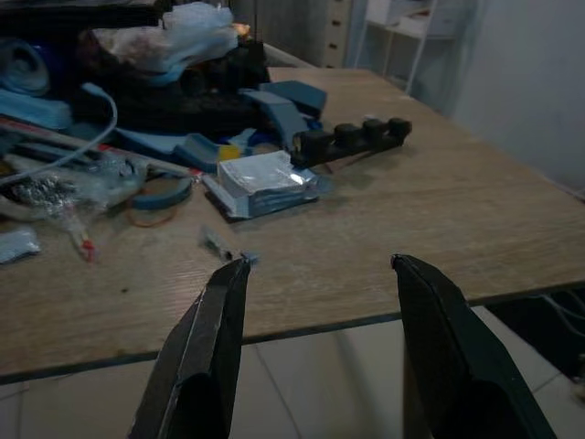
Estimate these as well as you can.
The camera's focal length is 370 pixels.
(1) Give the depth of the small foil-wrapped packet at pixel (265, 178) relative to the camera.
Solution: Close to 32.3 cm.
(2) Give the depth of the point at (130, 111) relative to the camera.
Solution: Close to 36.6 cm.
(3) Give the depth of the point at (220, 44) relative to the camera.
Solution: Close to 46.2 cm.
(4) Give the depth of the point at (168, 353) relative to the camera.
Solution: Close to 7.1 cm.
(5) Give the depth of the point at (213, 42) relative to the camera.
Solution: Close to 45.2 cm.
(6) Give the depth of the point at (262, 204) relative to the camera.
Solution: Close to 31.1 cm.
